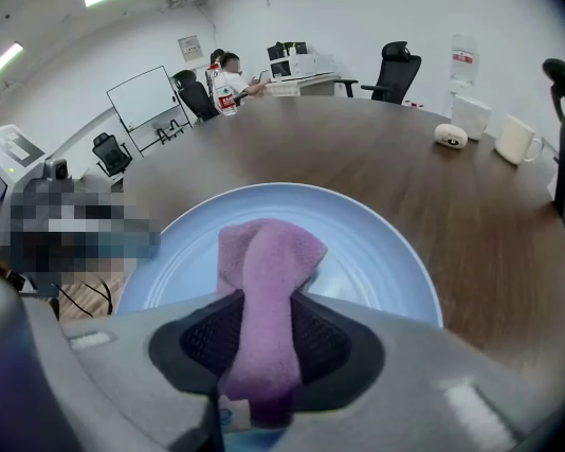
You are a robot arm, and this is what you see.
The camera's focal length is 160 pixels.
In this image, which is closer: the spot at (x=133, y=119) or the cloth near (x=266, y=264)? the cloth near (x=266, y=264)
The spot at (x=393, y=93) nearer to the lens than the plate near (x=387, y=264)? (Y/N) N
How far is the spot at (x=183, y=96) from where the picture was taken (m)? about 1.185 m
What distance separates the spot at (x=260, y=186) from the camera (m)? about 0.171 m
